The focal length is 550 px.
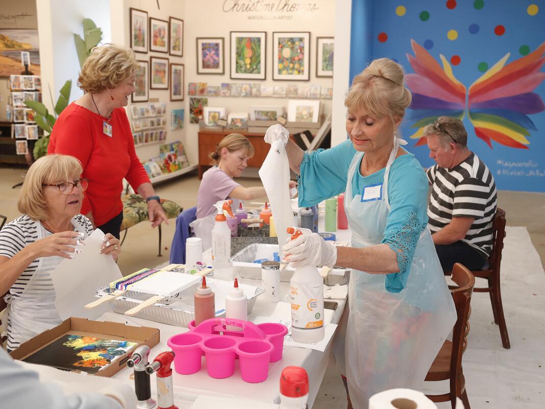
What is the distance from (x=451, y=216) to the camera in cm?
366

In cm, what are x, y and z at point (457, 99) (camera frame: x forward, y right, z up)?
(874, 293, 166)

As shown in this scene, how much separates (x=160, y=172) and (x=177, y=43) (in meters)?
2.31

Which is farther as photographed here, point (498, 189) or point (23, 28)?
point (23, 28)

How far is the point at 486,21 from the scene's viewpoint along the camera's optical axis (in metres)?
8.45

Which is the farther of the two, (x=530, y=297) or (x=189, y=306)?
(x=530, y=297)

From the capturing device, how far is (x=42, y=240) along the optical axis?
2.04 metres

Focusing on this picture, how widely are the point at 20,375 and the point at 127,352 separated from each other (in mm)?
885

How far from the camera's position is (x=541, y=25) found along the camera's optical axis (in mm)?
8266

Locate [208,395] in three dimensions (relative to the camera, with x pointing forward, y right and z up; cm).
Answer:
(152, -18, -52)

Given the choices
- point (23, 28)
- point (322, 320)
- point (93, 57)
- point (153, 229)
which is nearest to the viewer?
point (322, 320)

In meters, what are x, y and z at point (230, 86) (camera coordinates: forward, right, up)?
(9.78, -0.73, 2.09)

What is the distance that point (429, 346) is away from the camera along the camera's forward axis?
2.13 metres

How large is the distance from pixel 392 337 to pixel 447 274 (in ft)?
5.67

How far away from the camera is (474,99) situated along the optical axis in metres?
8.68

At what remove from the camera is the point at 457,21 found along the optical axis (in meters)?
8.55

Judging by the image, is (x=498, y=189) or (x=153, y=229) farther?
(x=498, y=189)

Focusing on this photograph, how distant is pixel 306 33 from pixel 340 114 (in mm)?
3300

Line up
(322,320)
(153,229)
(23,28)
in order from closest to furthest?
(322,320) < (153,229) < (23,28)

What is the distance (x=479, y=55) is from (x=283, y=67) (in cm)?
314

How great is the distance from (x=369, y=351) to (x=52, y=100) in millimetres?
6892

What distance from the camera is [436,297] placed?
83.3 inches

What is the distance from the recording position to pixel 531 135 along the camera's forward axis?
858 centimetres
